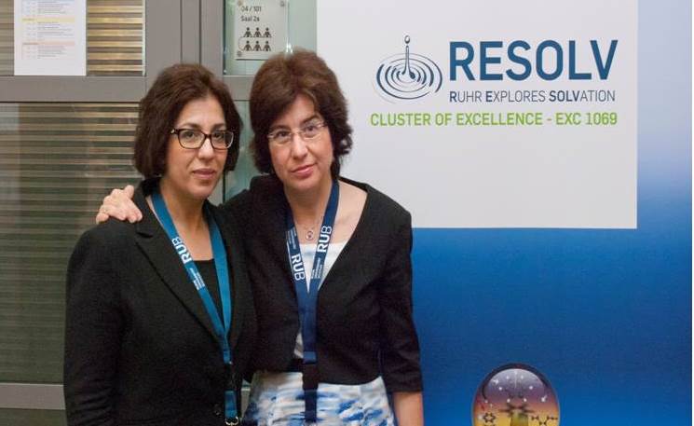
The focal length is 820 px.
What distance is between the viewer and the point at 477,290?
3.16 metres

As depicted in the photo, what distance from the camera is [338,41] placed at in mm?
3143

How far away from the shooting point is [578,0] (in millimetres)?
3096

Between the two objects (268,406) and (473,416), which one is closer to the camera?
(268,406)

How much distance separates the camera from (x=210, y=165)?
2236 mm

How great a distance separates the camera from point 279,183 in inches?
103

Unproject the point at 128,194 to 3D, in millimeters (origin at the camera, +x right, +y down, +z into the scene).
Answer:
(-625, -53, 2330)

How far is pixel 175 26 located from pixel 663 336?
2.27 metres

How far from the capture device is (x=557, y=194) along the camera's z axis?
3115mm

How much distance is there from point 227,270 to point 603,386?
165 cm

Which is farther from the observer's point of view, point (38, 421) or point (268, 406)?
point (38, 421)

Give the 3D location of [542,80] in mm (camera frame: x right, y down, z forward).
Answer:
(747, -505, 3117)

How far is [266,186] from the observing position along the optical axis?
8.56 ft

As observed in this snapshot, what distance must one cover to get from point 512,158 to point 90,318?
1732mm

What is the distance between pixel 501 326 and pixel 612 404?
517mm

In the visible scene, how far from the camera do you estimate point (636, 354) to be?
10.3ft

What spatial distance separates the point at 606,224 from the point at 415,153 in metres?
0.78

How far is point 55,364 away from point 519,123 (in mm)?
2160

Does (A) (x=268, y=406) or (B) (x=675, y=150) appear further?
(B) (x=675, y=150)

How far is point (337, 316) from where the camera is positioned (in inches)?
93.0

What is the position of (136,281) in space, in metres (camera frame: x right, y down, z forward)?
(-0.55, 0.18, 2.12)
